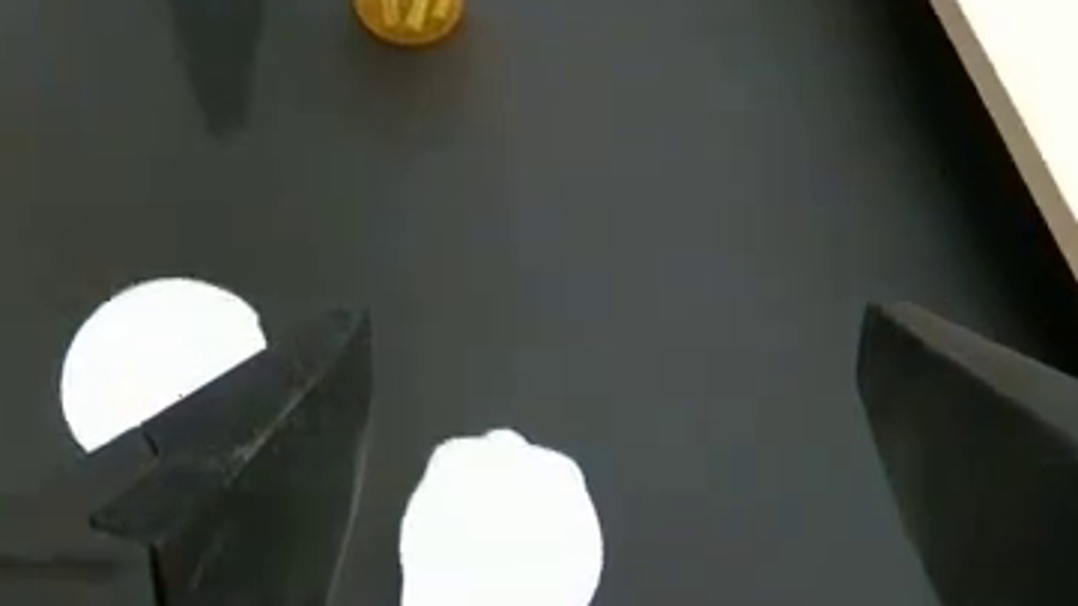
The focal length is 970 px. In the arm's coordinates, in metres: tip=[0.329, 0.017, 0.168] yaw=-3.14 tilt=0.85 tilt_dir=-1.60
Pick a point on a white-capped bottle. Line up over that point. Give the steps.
White-capped bottle: pixel (500, 550)
Spot straight below the gripper: (555, 496)
Gap right in the image: about -0.011 m
Gap up in the image: about -0.010 m
Image right, in the arm's axes = (cos(yaw), sin(yaw)) = (cos(-3.14), sin(-3.14)) = (-1.000, -0.002)
Image up, in the arm's axes = (-sin(yaw), cos(yaw)) = (0.002, -1.000)
Move = gap right * image right + gap up * image up = -0.011 * (-1.000, -0.002) + (-0.010) * (0.002, -1.000) = (0.011, 0.010) m
Target = tip + move = (0.329, 0.017) + (0.011, 0.010) = (0.340, 0.027) m
Distance to move = sqrt(0.011^2 + 0.010^2) = 0.015 m
Lined up already (within 0.02 m)? 0.015 < 0.02, so yes
